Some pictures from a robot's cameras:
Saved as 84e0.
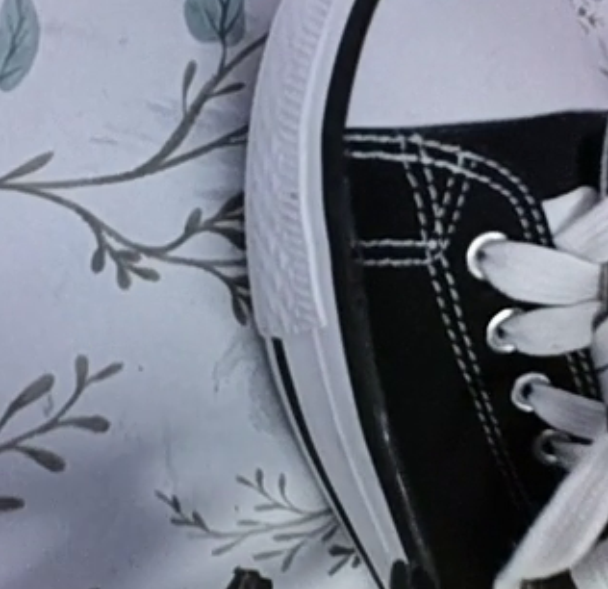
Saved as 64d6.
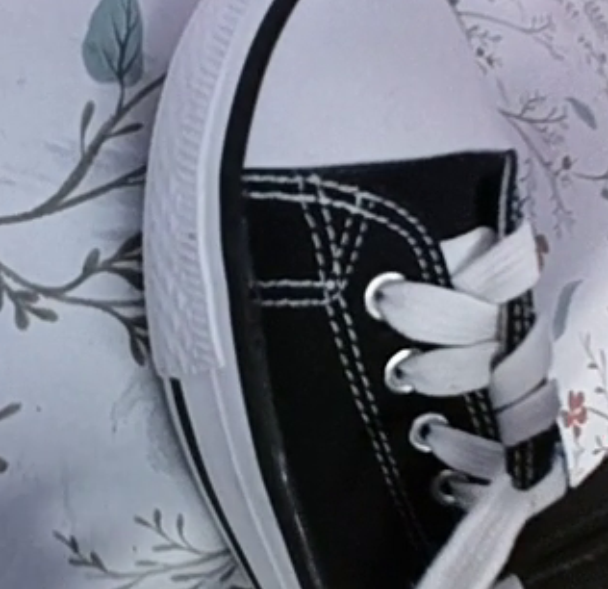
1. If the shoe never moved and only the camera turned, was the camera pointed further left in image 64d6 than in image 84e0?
no
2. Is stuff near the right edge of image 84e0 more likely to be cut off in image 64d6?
no
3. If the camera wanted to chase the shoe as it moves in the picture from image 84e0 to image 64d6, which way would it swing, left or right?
left
